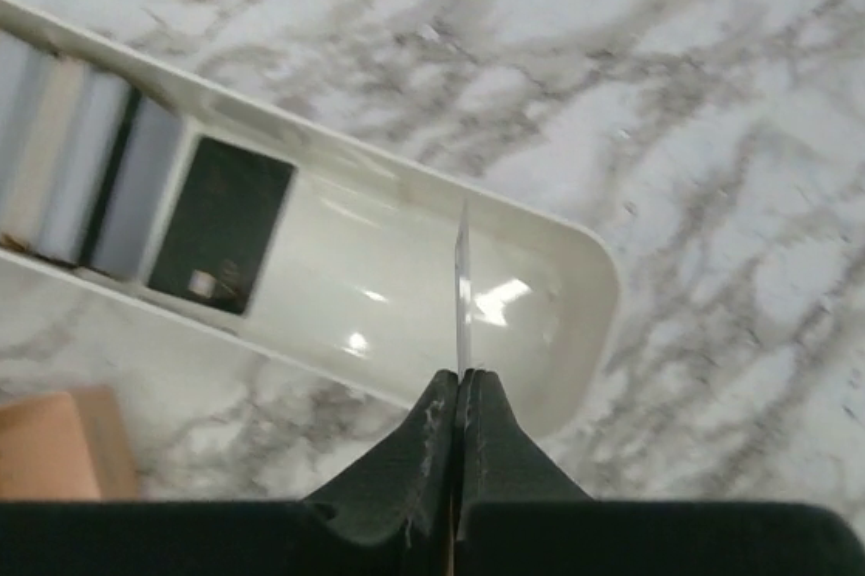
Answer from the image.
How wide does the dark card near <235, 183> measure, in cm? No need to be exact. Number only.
5

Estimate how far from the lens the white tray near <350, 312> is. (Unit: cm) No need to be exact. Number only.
36

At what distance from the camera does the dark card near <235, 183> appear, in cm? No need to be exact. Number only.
35

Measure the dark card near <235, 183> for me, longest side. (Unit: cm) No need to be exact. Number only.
8

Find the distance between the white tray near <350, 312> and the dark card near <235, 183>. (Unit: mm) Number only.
90

